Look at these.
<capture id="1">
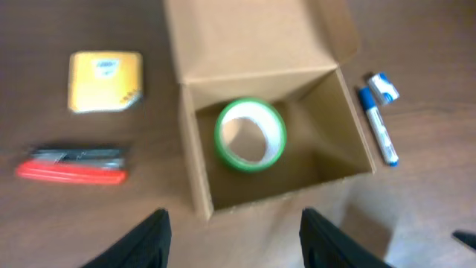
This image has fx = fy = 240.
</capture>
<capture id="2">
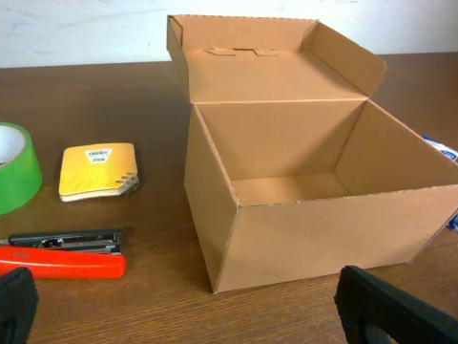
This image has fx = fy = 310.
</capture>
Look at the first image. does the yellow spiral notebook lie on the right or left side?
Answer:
Left.
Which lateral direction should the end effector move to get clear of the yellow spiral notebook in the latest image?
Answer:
Right.
